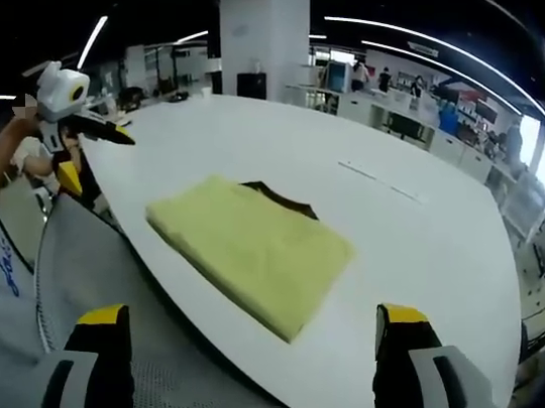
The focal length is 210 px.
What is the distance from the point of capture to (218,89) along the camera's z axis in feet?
10.870

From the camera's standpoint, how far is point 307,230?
379 millimetres

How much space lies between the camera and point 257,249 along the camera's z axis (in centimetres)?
34.3

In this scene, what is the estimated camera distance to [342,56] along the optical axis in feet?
13.106

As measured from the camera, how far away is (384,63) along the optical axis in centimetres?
492.2

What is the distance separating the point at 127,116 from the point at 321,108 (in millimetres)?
3508

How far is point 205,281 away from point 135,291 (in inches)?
4.58

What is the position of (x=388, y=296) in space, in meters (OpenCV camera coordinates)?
(0.188, 0.144, 0.282)

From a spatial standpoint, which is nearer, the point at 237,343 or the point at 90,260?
the point at 237,343

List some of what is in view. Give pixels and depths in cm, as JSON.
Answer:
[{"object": "white pillar", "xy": [264, 32], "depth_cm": 224.4}, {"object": "template", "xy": [282, 199], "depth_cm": 43.9}]

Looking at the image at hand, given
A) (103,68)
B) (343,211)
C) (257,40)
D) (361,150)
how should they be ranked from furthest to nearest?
(103,68), (257,40), (361,150), (343,211)

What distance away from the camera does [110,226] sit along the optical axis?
0.364m

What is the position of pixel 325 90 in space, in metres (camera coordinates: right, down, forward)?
(0.676, -1.405, 2.318)

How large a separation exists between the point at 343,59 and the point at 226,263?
538.5 centimetres

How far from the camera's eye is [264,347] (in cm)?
22.1

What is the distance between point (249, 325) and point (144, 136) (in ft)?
3.005

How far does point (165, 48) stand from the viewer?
458.8 cm

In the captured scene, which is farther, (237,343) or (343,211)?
(343,211)
